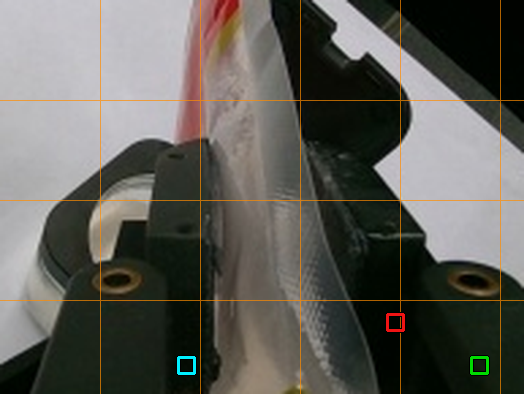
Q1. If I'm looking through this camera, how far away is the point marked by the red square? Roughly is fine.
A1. The point marked by the red square sits about 3 in away.

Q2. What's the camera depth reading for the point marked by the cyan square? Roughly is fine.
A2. Its depth is about 3 in.

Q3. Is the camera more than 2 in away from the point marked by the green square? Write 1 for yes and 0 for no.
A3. 1

